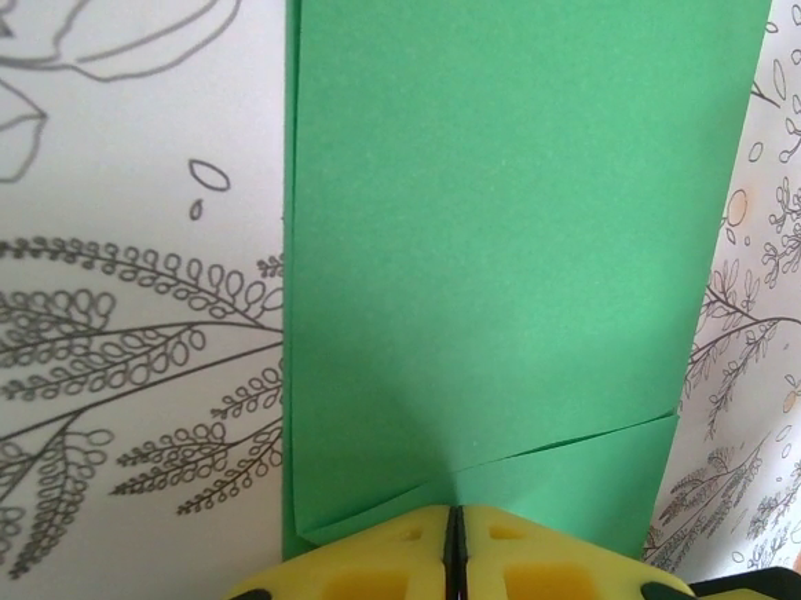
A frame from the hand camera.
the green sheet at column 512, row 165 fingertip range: 6 centimeters
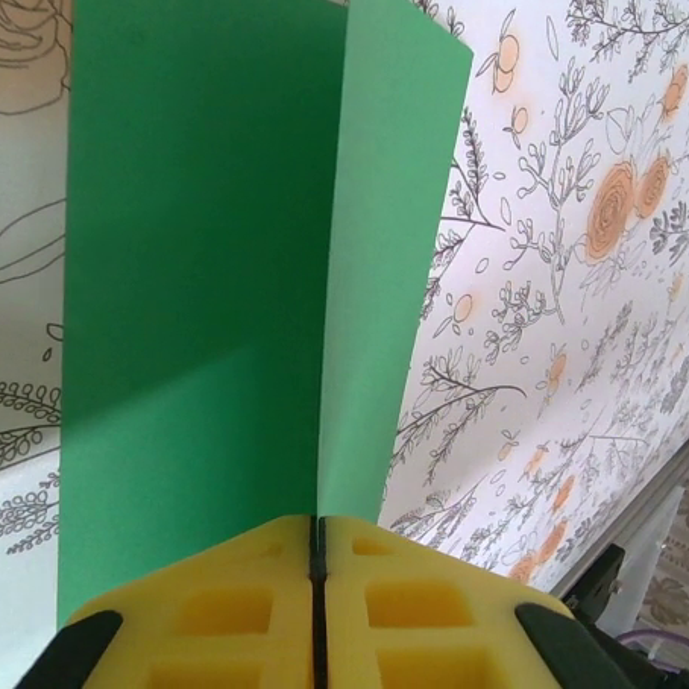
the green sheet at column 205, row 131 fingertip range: 7 centimeters
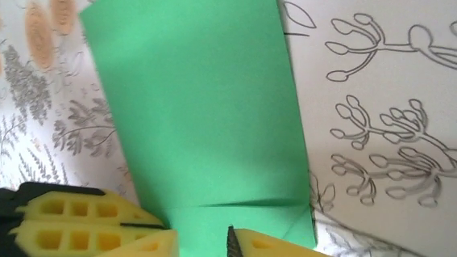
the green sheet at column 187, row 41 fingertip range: 7 centimeters
